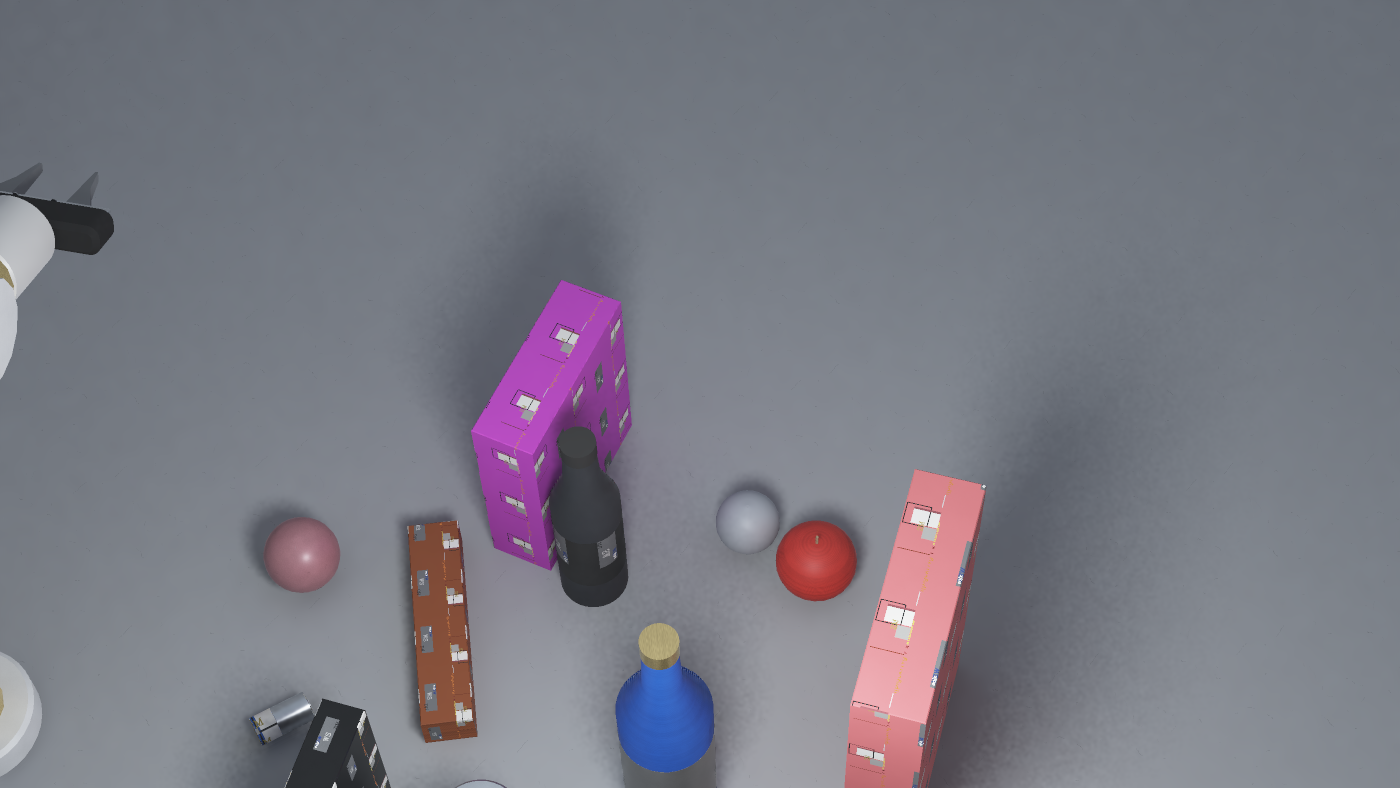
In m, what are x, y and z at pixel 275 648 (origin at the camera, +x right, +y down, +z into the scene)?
(-0.371, 0.223, 2.091)

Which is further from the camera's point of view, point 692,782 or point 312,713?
point 312,713

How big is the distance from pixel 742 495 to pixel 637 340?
0.23m

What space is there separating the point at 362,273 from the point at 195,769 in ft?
1.72

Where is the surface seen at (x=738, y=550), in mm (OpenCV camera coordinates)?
(34, 138, 2103)

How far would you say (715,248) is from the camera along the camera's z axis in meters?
2.31

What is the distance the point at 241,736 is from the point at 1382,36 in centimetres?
132.9

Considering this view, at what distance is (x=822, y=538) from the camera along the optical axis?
2.06 m

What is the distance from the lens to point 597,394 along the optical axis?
206.7 cm

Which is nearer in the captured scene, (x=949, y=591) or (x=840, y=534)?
(x=949, y=591)

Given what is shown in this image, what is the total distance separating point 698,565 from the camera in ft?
6.97

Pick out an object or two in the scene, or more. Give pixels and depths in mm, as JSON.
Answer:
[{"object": "box", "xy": [915, 636], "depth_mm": 1741}, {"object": "bottle", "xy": [665, 719], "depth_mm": 1808}]

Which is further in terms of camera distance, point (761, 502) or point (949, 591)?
point (761, 502)

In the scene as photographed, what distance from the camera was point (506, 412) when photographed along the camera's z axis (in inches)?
77.84

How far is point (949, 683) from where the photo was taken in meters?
1.96

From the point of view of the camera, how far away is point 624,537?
6.766ft

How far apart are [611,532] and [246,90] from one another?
2.334 feet

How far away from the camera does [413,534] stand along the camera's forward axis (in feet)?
6.91
